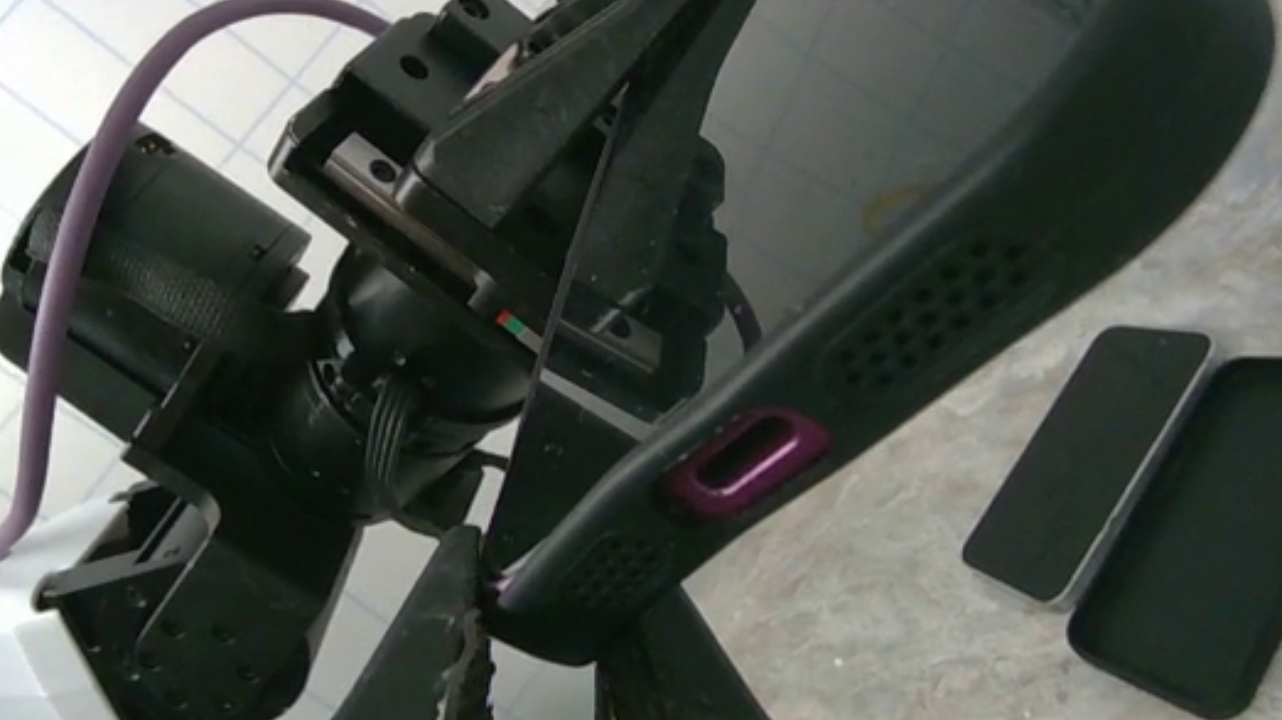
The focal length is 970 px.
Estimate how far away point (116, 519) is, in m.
0.282
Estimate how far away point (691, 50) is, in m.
0.151
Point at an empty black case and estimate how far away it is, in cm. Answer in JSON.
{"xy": [1204, 541], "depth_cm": 37.7}
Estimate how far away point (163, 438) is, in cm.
24.2
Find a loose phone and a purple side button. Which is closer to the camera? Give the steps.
Loose phone: pixel (1084, 458), depth ~ 44.8 cm
Purple side button: pixel (745, 458), depth ~ 6.3 cm
Comparison: 6.3 < 44.8
Answer: purple side button
